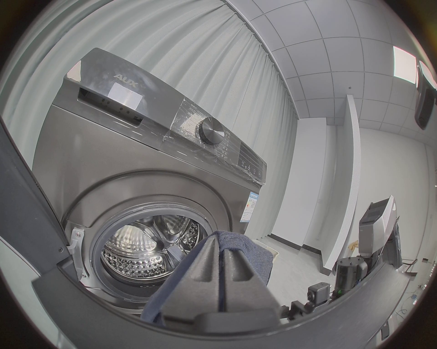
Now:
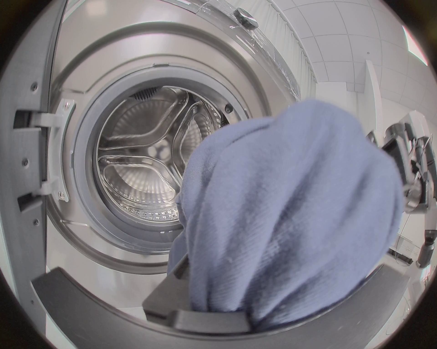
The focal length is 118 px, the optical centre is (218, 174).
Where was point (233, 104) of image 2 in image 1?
[196, 219]
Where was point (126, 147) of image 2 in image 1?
hidden
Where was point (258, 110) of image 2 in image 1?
[218, 210]
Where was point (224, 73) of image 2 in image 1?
[188, 196]
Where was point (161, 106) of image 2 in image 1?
hidden
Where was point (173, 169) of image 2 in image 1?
[155, 228]
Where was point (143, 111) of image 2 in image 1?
hidden
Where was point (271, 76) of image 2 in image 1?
[232, 179]
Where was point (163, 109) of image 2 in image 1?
hidden
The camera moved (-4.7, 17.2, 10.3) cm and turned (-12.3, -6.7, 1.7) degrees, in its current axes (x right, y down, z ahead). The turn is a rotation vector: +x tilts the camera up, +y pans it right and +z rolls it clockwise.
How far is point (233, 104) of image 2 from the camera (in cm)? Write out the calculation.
Same point in image 1: (196, 219)
Lens distortion: too large to triangulate
Estimated depth ≈ 18.9 cm
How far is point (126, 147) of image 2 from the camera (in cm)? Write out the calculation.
Same point in image 1: hidden, so can't triangulate
Estimated depth ≈ 34.3 cm
